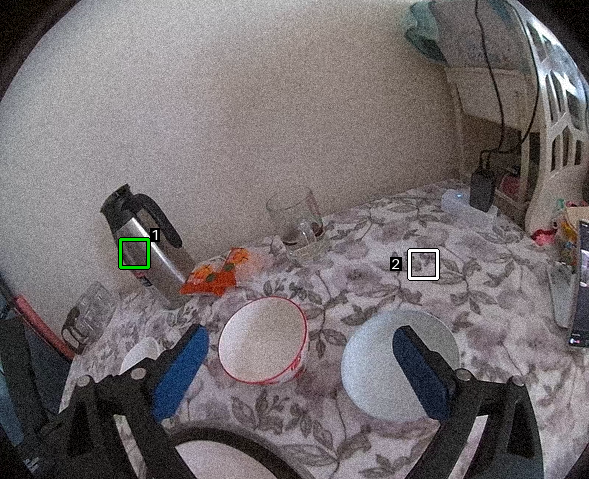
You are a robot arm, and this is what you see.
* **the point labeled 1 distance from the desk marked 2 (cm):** 51
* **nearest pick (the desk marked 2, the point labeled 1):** desk marked 2
